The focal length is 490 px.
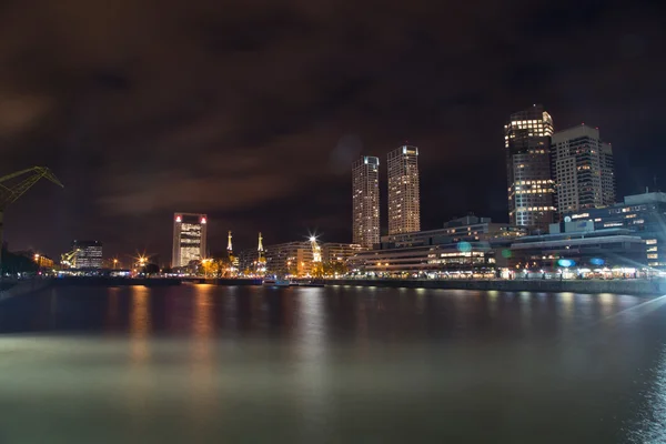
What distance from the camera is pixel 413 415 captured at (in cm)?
1045

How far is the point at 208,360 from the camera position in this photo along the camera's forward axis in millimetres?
17203

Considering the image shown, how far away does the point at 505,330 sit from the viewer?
86.6 feet

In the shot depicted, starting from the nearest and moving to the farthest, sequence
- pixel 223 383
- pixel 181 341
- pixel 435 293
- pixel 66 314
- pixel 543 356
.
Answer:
pixel 223 383
pixel 543 356
pixel 181 341
pixel 66 314
pixel 435 293

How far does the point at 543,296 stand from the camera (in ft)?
203

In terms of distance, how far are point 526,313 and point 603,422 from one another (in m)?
28.3

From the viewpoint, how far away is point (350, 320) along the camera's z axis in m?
32.8

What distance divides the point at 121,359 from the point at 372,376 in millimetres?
9228

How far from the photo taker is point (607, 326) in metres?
28.0

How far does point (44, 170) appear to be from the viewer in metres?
54.0

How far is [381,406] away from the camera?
36.3 ft

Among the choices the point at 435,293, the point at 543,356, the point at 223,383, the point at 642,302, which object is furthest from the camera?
the point at 435,293

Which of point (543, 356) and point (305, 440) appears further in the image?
point (543, 356)

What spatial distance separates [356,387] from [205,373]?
488cm

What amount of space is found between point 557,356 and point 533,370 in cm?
319

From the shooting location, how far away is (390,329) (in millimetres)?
27109

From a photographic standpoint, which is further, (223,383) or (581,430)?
(223,383)

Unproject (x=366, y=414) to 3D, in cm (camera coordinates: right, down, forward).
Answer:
(73, 413, 1051)

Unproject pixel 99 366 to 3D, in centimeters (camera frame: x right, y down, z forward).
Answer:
(-760, 471, 1592)

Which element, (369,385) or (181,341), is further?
(181,341)

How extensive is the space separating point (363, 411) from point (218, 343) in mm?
12407

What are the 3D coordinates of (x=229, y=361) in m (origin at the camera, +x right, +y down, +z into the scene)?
(-3.61, 4.85, 17.03)

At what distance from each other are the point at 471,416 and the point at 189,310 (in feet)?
118
